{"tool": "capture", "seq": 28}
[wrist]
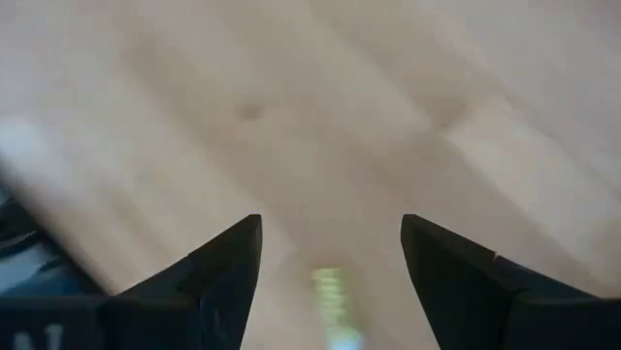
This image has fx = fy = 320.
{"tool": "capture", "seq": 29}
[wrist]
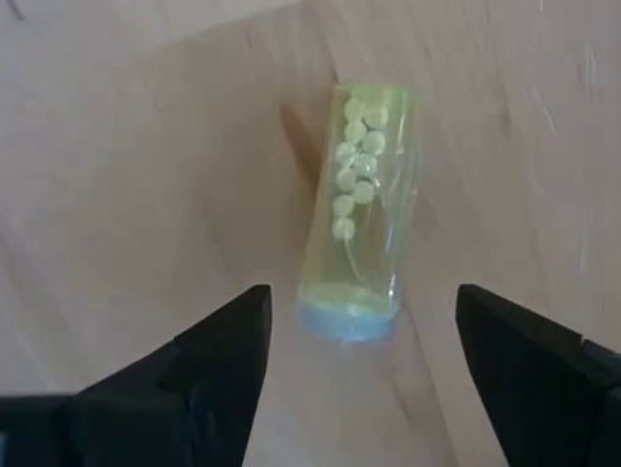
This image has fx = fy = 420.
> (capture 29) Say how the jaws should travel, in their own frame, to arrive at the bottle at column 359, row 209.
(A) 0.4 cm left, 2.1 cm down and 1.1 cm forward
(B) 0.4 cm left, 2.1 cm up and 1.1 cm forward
B
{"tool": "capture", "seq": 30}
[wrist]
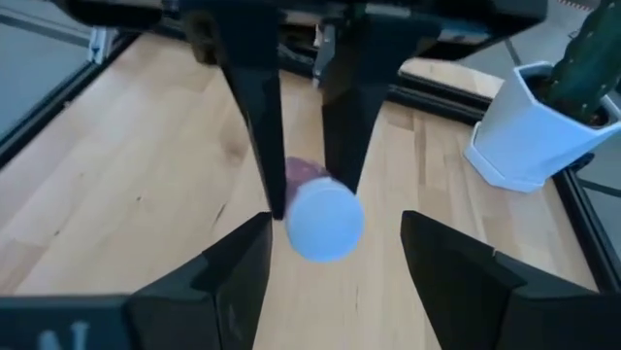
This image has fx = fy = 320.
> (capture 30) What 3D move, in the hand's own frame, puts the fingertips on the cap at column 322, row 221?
0.6 cm left, 0.5 cm up and 0.5 cm back.
